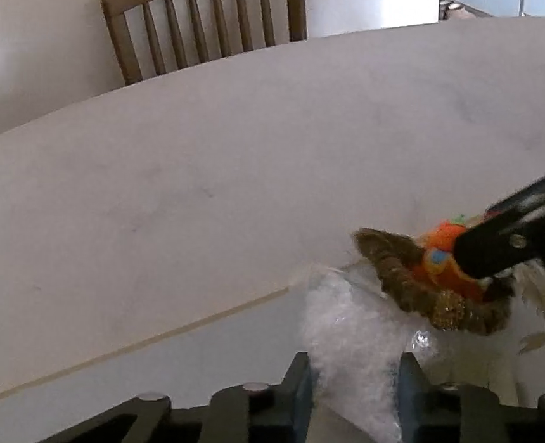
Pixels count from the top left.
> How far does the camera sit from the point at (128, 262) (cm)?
25.0 centimeters
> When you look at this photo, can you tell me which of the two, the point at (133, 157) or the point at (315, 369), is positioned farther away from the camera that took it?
the point at (133, 157)
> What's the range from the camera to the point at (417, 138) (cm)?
30.0 centimeters
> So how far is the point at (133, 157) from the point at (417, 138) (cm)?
19.8 centimeters
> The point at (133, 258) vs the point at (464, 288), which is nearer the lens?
the point at (464, 288)
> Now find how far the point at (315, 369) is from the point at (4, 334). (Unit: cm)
18.1 centimeters
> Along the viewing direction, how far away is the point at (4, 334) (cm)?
22.3 centimeters
